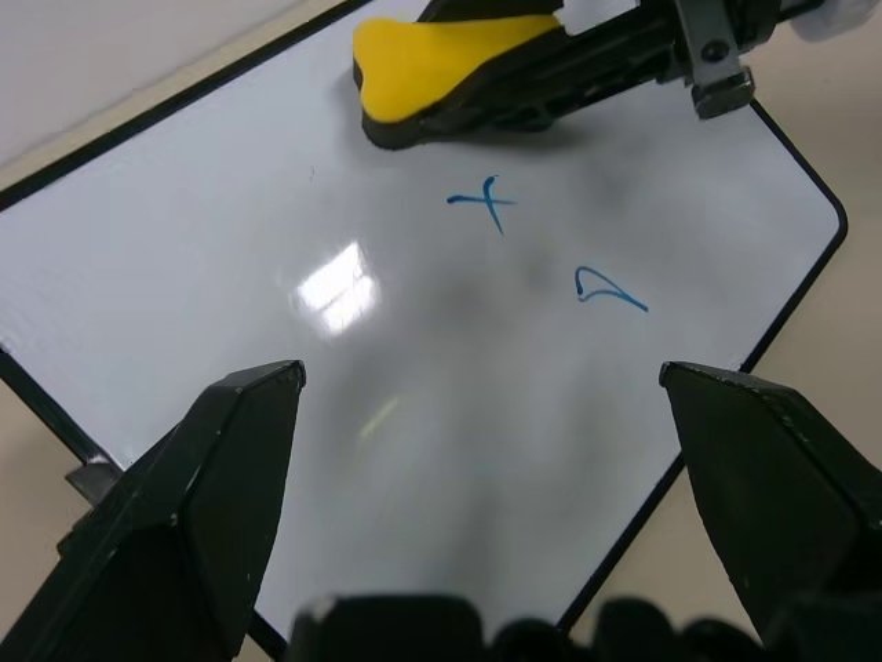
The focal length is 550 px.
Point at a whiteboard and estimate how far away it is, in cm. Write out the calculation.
Pixel: (485, 437)
Endpoints: (233, 80), (642, 501)
Apparent size = √((642 − 233)² + (501 − 80)²) = 587 px
Physical size ≈ 18.5 cm
Distance from the camera = focal length × physical size / apparent size = 550 × 18.5 / 587 = 17.3 cm
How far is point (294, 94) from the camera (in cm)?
16.8
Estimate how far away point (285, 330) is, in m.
0.153
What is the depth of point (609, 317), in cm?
19.0
